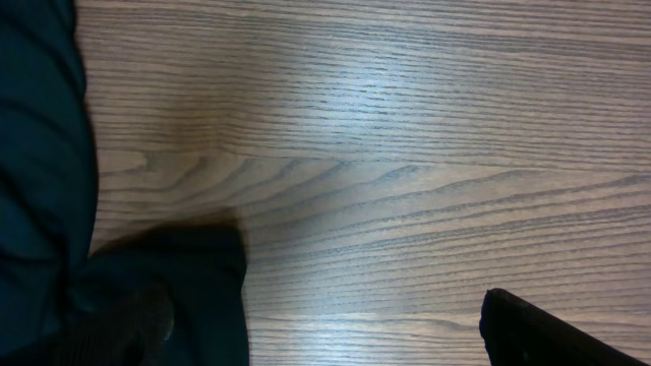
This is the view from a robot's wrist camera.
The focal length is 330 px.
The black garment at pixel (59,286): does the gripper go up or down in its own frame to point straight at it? Down.
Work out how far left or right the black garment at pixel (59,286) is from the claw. Left: 6.8 inches.
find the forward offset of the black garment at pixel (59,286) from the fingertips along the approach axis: About 3.5 inches.
